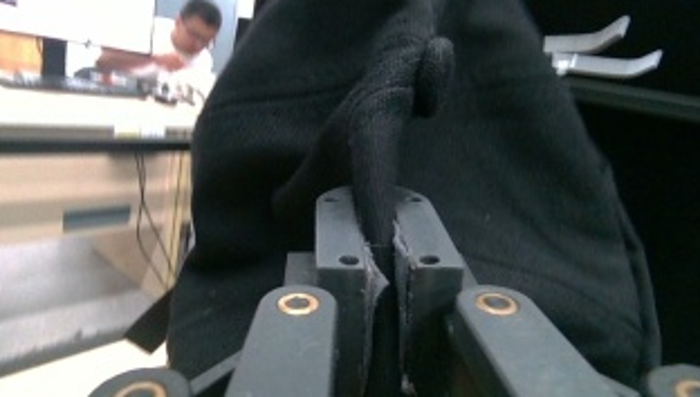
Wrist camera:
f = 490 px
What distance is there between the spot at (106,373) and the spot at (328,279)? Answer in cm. The segment joining the spot at (106,373) and the spot at (328,279) has a length of 55.1 centimetres.
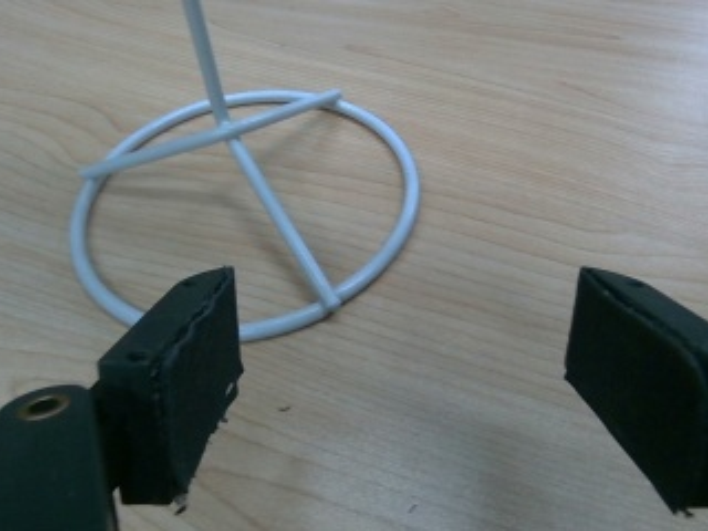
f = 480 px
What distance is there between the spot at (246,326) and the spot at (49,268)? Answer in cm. The segment joining the spot at (246,326) and the spot at (49,268) has a length of 8.2 centimetres.
